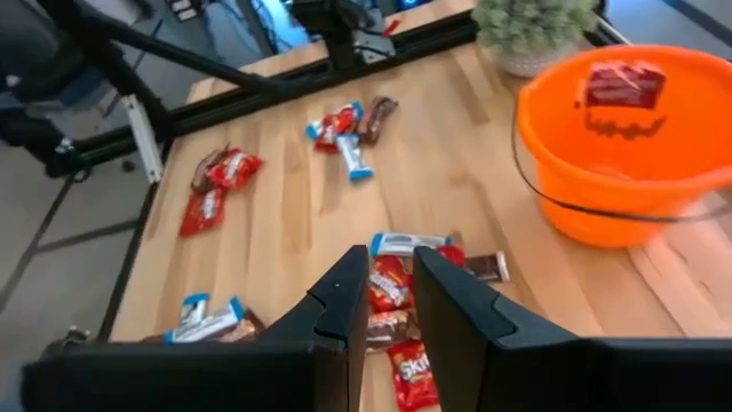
**Question:** Is the red packet leftward or rightward of the gripper?
**Answer:** Right, I think.

**Question:** How far must the jaws travel forward to reach the level of the red packet?
**Answer:** The red packet is 11 in ahead.

